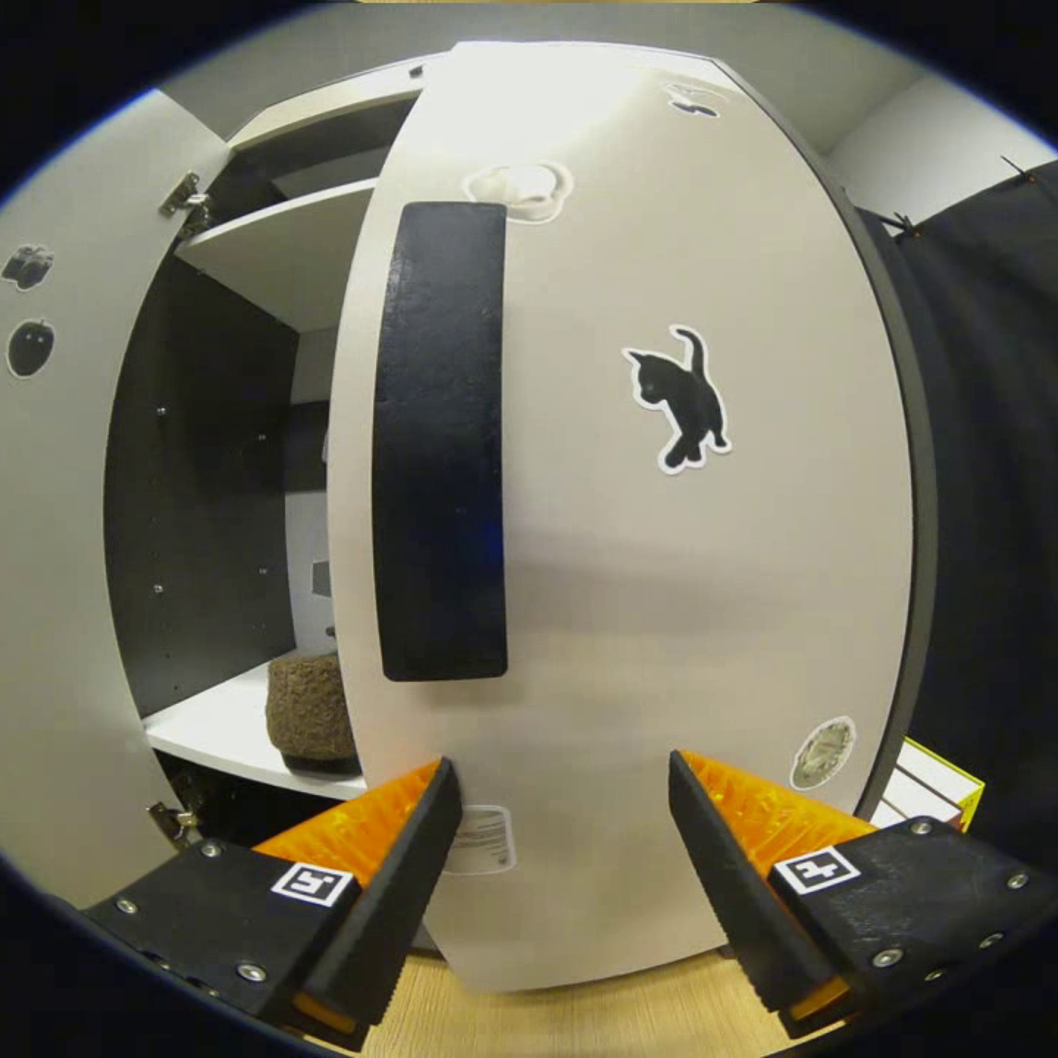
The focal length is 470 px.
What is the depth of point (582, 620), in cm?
14.4
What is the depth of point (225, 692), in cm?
33.4
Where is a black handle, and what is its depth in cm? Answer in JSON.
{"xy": [440, 332], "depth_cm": 11.6}
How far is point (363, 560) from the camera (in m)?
0.13
